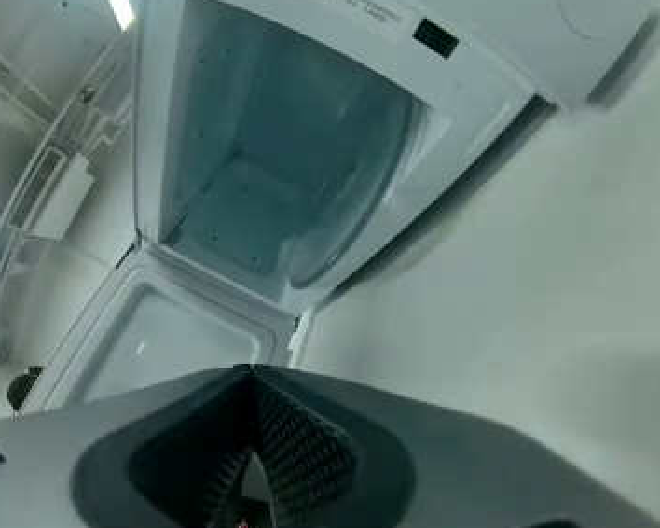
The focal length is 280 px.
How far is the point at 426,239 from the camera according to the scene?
0.228m

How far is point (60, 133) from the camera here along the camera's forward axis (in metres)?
2.009

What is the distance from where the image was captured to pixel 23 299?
93.79 inches

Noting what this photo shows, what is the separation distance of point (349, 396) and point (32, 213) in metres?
3.929

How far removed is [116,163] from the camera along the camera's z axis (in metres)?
2.775

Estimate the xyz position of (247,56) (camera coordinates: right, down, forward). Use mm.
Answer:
(-98, -278, 309)

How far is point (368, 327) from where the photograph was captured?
25.1 centimetres

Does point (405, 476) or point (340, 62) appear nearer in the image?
point (405, 476)

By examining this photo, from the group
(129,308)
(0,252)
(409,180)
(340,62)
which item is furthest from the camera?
(0,252)

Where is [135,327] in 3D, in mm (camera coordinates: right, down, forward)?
(-211, 76, 261)

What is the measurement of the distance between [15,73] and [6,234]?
70.25 inches

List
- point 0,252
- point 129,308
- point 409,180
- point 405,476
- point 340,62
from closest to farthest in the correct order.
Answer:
point 405,476, point 409,180, point 129,308, point 340,62, point 0,252

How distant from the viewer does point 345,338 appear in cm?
27.7

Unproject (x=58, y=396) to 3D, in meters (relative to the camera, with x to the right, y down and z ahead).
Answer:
(-0.253, 0.141, 0.182)

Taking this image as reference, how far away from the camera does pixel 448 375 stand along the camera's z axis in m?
0.157

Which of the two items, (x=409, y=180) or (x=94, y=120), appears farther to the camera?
(x=94, y=120)

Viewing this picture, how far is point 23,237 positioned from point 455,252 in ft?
13.257

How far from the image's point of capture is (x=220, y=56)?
247mm

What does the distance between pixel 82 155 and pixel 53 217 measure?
855 millimetres

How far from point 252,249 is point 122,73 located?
3810 mm

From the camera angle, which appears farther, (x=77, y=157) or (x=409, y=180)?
(x=77, y=157)

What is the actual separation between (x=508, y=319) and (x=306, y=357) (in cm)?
24.4

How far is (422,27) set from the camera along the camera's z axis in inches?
4.61
